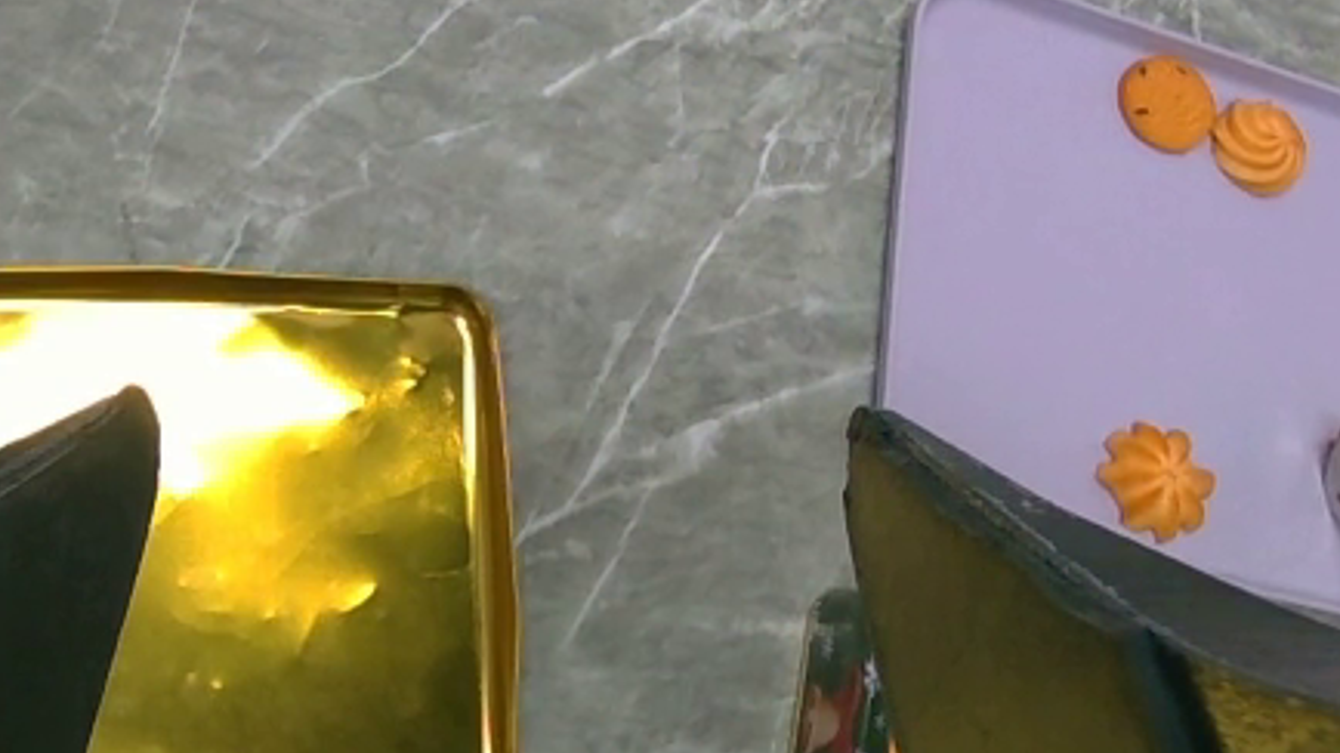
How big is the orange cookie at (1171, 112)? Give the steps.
Actual size ~ 4.1 cm
Opposite edges: (1145, 59), (1190, 150)
Apparent size = sqrt((1190 - 1145)**2 + (150 - 59)**2) = 102 px
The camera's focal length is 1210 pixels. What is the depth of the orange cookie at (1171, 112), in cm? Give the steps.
Depth = focal length * actual size / apparent size = 1210 * 4.1 / 102 = 48.6 cm
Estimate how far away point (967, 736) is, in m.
0.11
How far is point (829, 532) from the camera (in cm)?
40.5
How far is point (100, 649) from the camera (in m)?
0.13
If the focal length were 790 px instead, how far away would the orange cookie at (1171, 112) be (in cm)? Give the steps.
Depth = focal length * actual size / apparent size = 790 * 4.1 / 102 = 31.8 cm
